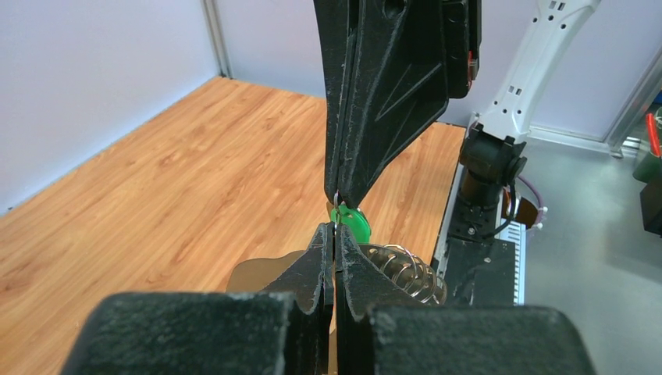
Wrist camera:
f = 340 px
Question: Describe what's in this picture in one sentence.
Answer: A wrist camera view of black gripper jaws in front of another black gripper, with a small bright green item and some looped metal wire near them, a wood-grain table behind, and a white robot arm mounted at the right.

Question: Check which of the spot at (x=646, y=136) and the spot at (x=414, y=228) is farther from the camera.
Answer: The spot at (x=646, y=136) is farther.

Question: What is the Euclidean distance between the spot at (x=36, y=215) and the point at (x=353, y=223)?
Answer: Approximately 0.688m.

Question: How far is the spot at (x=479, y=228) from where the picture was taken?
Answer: The depth is 0.546m.

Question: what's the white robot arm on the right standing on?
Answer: a black base at the table's edge

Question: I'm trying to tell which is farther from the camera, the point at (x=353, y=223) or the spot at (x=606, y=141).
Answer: My answer is the spot at (x=606, y=141).

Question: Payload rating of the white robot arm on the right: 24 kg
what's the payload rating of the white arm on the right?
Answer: The white arm's payload rating is 24 kg.

